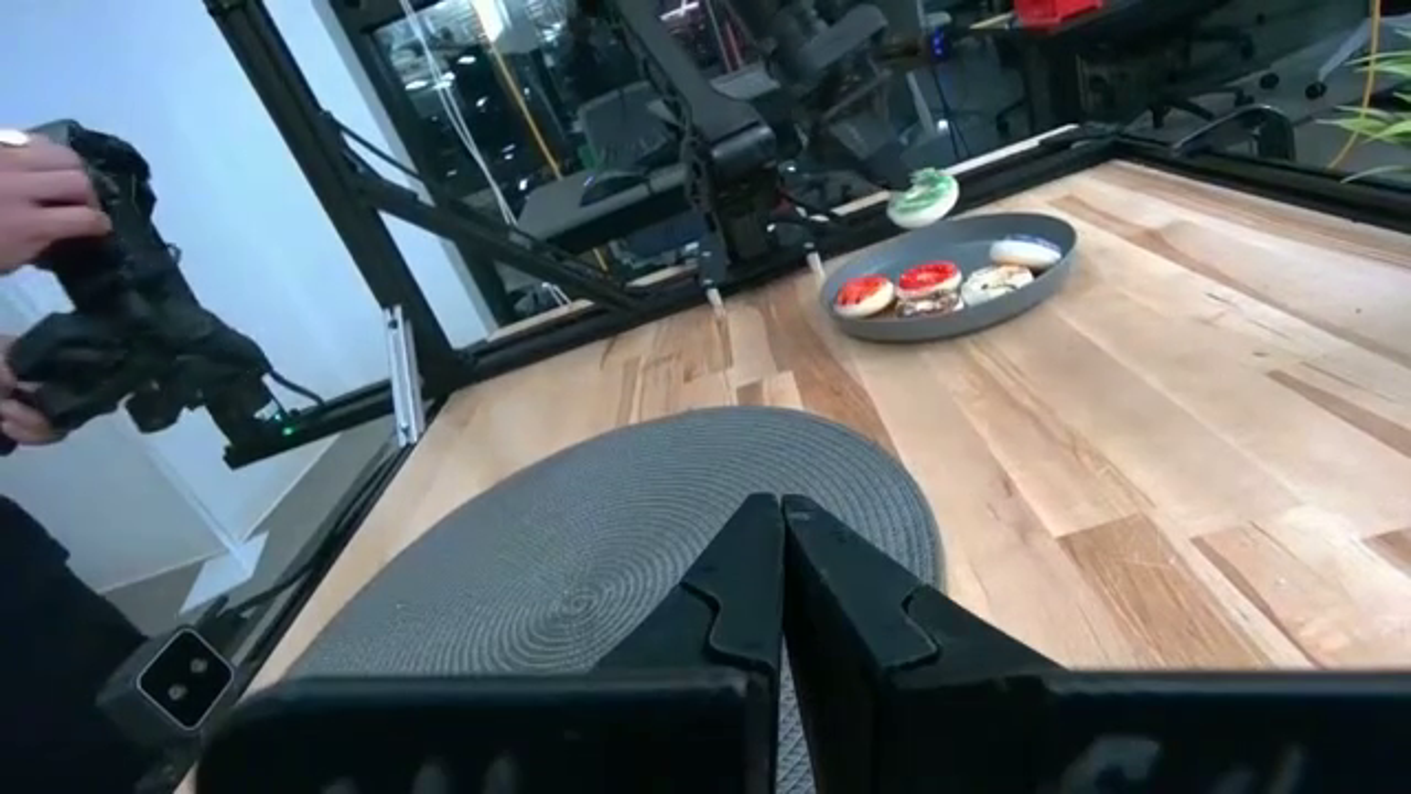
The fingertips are 16.0cm off the table.
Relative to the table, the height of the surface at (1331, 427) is 0.0cm.
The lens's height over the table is 22.6cm.
